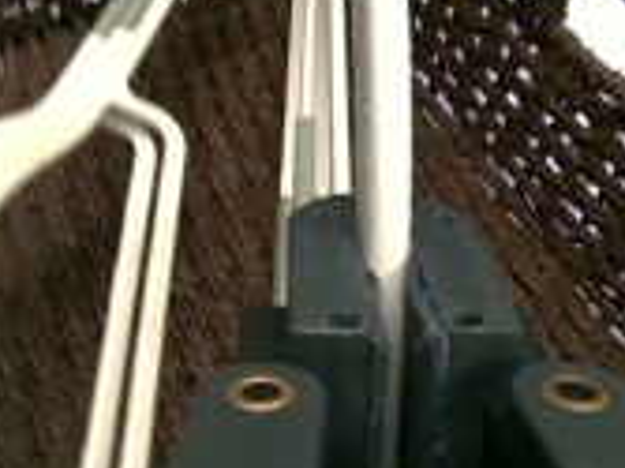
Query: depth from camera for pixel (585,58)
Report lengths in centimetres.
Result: About 23.8 centimetres from the camera.
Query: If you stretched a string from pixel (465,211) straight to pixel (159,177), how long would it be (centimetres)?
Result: Estimated: 10.7 centimetres.
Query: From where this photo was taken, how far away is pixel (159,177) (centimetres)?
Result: That's 27.9 centimetres.
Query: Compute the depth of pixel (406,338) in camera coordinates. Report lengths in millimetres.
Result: Somewhere near 89 millimetres.
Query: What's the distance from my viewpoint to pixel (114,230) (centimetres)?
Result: It's about 26.7 centimetres away.
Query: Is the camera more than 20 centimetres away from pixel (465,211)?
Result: Yes.
